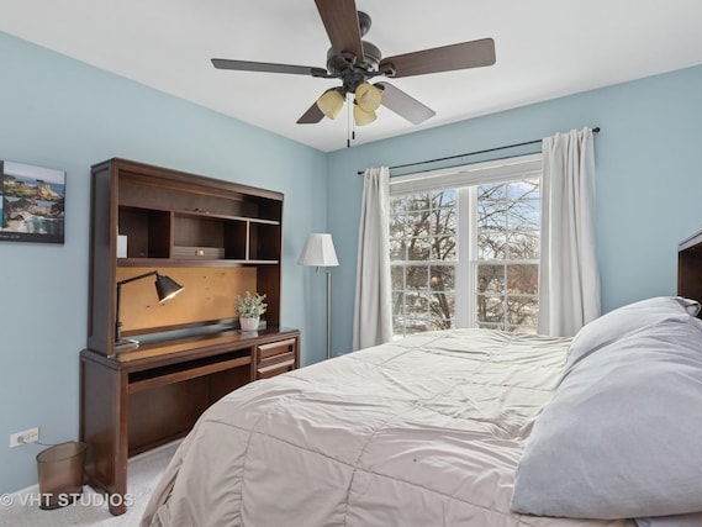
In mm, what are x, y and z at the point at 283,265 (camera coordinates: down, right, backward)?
(24, -663, -3880)

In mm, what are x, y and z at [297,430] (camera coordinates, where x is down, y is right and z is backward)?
(499, -158, -1185)

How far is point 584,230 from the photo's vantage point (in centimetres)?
288

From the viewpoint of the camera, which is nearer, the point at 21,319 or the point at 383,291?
the point at 21,319

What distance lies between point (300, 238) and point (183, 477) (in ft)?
10.1

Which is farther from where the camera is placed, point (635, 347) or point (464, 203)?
point (464, 203)

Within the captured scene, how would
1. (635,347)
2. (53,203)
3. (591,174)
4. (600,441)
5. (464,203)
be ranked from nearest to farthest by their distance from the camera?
(600,441), (635,347), (53,203), (591,174), (464,203)

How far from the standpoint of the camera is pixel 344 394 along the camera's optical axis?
1.44 meters

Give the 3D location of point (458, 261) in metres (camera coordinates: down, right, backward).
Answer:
(-0.02, 1.02, -3.74)

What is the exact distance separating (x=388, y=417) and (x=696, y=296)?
1970mm

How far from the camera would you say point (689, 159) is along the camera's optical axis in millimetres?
2643

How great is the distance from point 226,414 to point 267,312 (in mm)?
2255

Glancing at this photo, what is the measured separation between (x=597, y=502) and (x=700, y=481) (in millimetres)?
163

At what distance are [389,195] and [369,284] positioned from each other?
3.06ft

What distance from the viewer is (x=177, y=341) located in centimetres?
287

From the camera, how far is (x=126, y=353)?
2417 mm

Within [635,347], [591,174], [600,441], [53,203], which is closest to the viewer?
[600,441]

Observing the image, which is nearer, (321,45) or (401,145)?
(321,45)

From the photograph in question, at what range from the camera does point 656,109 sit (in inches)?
108

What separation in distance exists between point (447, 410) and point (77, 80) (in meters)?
2.92

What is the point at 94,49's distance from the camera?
2.42 m

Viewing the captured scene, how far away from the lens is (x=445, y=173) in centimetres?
371

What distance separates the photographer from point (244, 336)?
307 centimetres
